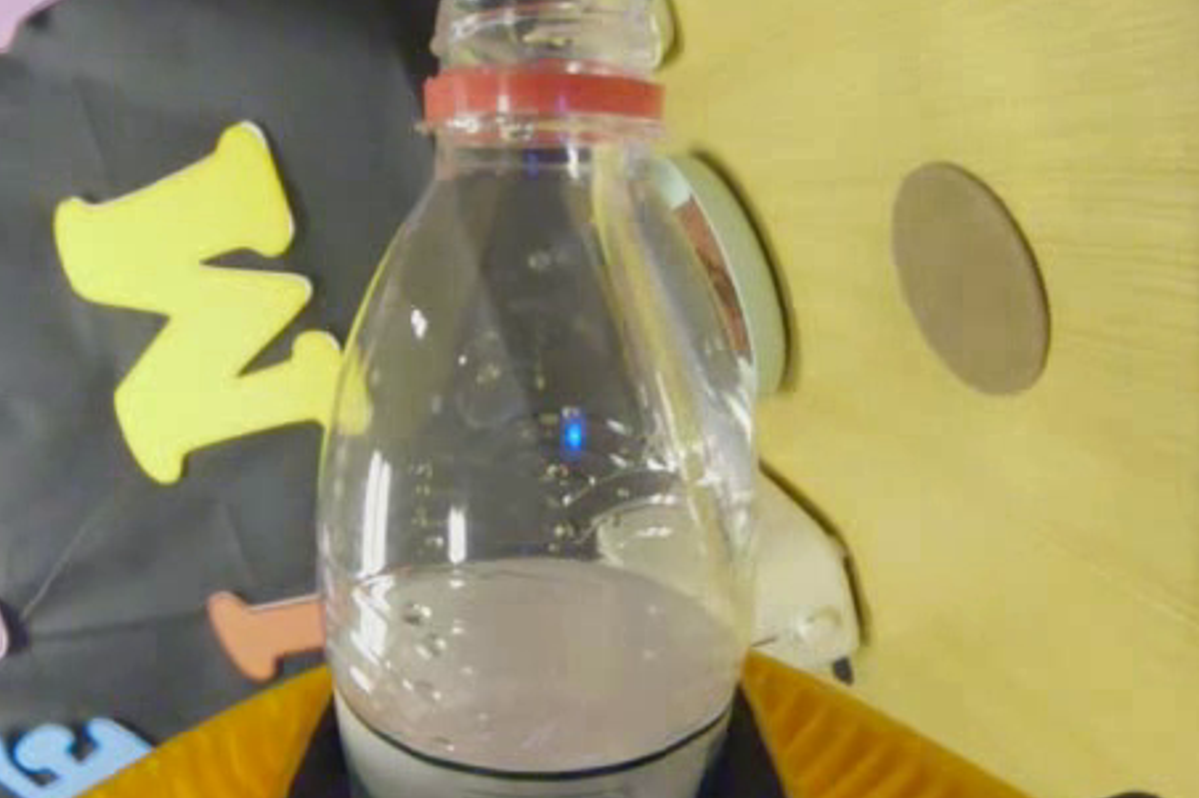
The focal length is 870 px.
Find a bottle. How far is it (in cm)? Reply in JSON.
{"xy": [537, 462], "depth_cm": 9.8}
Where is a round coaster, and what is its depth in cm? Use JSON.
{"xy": [974, 290], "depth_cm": 34.6}
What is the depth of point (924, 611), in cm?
52.0
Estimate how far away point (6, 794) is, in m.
1.01
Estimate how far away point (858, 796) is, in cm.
8.8
